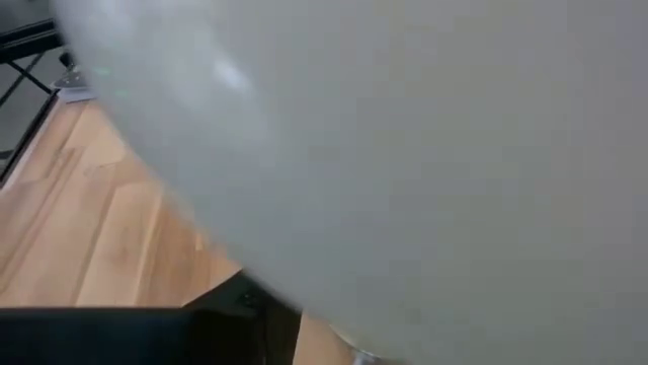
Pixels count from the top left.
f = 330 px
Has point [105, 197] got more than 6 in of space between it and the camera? Yes
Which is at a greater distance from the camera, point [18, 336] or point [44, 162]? Point [44, 162]
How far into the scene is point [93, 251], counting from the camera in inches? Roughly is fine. 9 in
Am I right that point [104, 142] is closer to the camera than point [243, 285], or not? No
